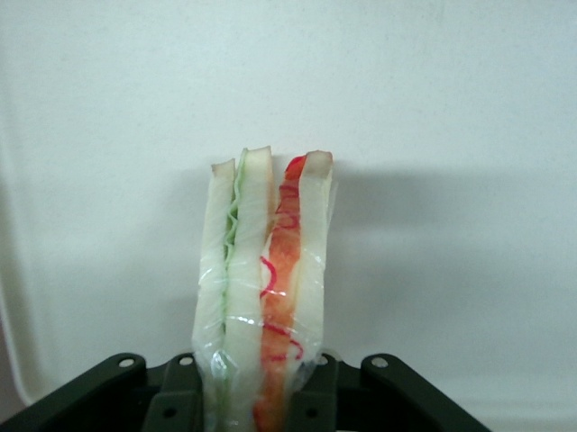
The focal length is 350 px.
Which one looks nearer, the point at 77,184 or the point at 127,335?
the point at 77,184

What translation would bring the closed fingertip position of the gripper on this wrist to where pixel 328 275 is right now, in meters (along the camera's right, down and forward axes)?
(0.034, -0.021, 0.038)

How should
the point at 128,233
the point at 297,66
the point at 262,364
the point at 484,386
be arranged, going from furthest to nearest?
the point at 484,386 > the point at 128,233 > the point at 297,66 > the point at 262,364

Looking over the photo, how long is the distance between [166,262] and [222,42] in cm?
12.1

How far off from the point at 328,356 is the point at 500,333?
6.03 inches

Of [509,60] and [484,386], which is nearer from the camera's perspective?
[509,60]

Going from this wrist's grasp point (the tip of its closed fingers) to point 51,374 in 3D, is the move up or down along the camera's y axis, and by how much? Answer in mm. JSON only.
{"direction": "down", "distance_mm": 45}

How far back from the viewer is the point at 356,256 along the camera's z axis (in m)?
0.198

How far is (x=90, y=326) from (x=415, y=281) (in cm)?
19.6

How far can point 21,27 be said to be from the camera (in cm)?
16.6

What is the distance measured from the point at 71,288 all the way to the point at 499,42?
0.265 meters

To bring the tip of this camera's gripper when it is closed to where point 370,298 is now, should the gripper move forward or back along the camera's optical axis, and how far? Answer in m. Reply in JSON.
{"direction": "forward", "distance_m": 0.042}

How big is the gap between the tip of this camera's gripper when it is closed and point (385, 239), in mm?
84

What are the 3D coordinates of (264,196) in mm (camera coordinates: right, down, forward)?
(-10, -9, 130)

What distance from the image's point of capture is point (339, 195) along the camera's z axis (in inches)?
7.45

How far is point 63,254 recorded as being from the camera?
0.648ft

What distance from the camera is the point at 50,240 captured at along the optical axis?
0.195m

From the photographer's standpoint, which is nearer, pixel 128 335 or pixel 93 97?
pixel 93 97

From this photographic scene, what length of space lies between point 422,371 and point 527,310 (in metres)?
0.074

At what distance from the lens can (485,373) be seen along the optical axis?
22.2 centimetres

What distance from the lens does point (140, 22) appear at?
0.166 m

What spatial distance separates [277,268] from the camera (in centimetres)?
11.5

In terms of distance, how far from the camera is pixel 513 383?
225 millimetres

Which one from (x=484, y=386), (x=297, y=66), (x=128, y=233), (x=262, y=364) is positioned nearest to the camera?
(x=262, y=364)

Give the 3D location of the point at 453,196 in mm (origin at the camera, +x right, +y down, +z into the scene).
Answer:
(89, -13, 190)

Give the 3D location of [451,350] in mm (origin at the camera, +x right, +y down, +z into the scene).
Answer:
(100, 81, 217)

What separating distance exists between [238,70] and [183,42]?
1.15 inches
